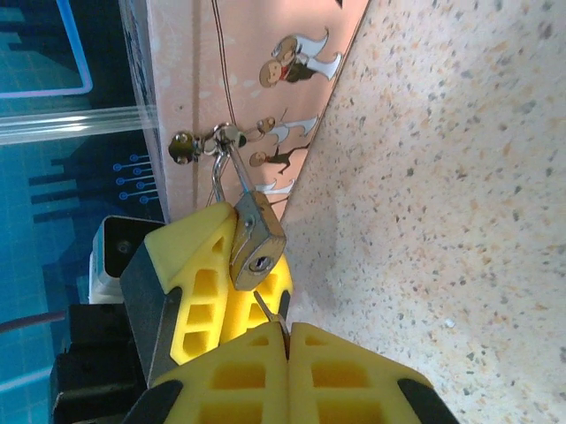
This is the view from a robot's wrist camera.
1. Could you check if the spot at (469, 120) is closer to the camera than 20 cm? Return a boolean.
True
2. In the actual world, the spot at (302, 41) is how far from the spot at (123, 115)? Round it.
A straight line from the spot at (302, 41) to the spot at (123, 115) would be 78 cm long.
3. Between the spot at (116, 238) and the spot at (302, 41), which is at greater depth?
Between the spot at (116, 238) and the spot at (302, 41), the one lying at greater depth is the spot at (116, 238).
